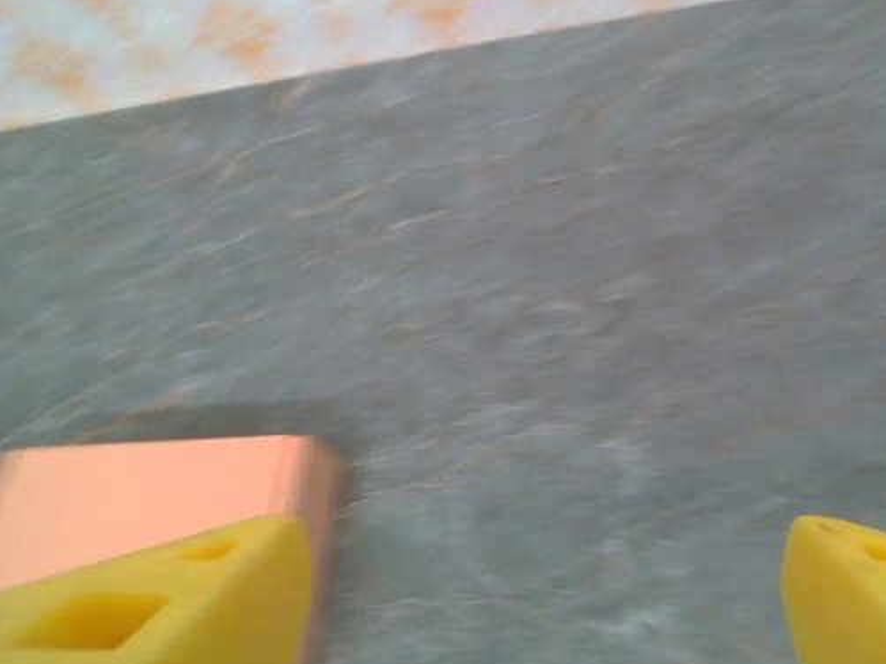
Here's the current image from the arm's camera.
[INFO] the paper box near (137, 492) sideways distance from gripper: left 17.6 cm
[INFO] fingertip plane to the paper box near (137, 492): 15.9 cm
